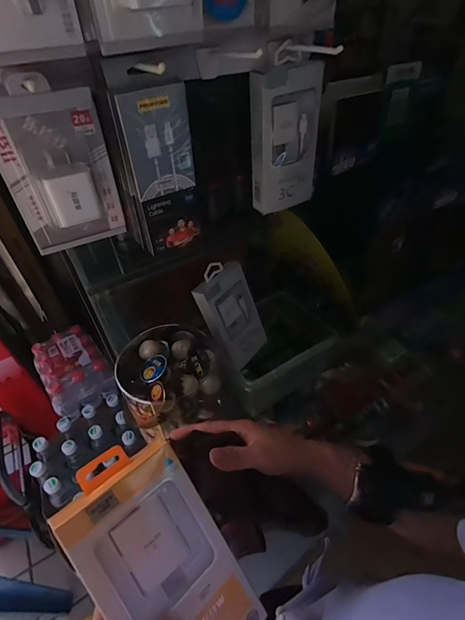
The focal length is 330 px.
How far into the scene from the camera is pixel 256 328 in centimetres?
61.2

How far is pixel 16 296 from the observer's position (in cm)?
171.8

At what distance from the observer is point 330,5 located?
369 millimetres

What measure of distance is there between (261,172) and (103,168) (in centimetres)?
22.5

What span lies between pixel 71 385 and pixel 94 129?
0.847m

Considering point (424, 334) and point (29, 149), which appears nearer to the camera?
point (29, 149)

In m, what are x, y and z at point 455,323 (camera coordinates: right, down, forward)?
(0.751, 0.045, 1.124)

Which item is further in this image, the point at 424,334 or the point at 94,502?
the point at 424,334

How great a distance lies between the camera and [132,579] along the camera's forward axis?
0.255 meters

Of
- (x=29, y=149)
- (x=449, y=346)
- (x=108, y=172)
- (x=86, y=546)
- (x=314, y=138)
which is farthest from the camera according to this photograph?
(x=449, y=346)

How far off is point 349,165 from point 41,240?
53.1cm

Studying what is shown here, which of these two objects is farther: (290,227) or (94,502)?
(290,227)

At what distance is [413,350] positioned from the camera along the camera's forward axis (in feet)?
3.992

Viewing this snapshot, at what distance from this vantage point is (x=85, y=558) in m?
0.238

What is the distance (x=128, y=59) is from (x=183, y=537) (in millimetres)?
417

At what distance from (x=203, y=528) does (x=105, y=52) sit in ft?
1.288

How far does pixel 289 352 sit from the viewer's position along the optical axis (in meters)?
0.632

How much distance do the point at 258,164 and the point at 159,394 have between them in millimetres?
345

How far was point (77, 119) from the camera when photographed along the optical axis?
11.27 inches

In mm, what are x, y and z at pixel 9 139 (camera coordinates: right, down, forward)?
(-179, -137, 270)

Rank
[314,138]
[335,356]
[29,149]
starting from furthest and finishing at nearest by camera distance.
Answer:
[335,356]
[314,138]
[29,149]

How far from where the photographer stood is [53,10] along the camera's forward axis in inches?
9.26

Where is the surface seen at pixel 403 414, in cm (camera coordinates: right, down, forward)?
(67.4, 41.2, 130.9)
